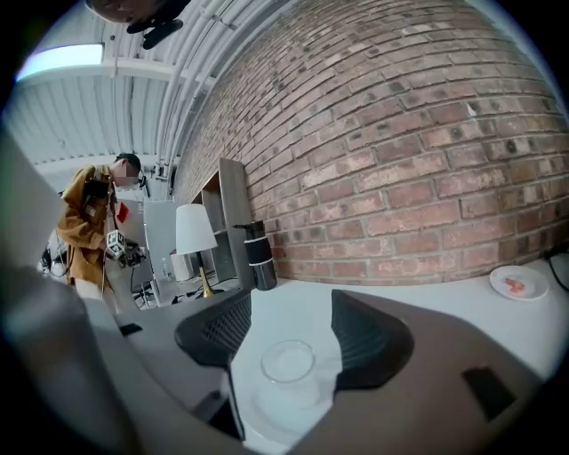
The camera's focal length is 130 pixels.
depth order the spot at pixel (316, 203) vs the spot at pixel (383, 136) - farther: the spot at pixel (316, 203)
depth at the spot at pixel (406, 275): 26 centimeters
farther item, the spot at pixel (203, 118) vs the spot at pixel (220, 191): the spot at pixel (203, 118)
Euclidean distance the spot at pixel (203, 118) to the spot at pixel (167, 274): 153 centimeters
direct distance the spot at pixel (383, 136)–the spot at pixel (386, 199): 16 centimeters
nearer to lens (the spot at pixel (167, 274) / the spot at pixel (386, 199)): the spot at pixel (386, 199)
